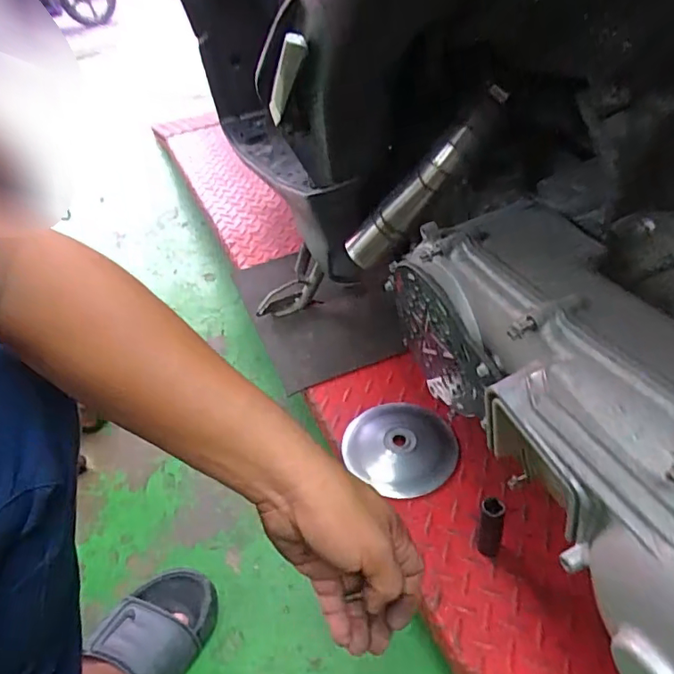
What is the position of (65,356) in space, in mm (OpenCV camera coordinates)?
(-167, 12, 330)

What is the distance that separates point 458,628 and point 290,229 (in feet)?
2.46

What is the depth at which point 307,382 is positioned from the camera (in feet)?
2.50

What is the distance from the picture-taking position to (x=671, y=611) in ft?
0.81

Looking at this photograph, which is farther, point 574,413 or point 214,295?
point 214,295

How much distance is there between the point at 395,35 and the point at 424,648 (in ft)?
2.04

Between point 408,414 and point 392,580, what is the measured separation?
339 mm

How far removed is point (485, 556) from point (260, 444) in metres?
0.32

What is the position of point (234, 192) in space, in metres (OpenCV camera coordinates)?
(-0.235, -0.331, 1.230)

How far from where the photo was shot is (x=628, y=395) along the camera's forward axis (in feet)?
0.95

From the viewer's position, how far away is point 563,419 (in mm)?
309

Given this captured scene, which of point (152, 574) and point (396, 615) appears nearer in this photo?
point (396, 615)

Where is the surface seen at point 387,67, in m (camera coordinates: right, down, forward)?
(0.036, -0.190, 0.380)

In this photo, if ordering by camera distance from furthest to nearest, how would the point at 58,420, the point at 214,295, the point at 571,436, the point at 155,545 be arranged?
the point at 214,295
the point at 155,545
the point at 58,420
the point at 571,436

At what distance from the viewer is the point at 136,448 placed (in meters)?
0.87

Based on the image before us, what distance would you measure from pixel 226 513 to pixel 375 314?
0.35 meters

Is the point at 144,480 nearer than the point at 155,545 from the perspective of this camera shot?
No

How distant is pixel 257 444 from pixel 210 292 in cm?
93.4

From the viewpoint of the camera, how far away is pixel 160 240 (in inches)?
56.17

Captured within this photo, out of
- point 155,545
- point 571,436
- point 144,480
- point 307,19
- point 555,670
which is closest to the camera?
point 571,436

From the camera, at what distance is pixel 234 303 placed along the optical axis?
114.8 centimetres

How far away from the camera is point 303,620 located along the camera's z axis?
2.158 feet

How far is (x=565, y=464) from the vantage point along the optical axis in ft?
0.99
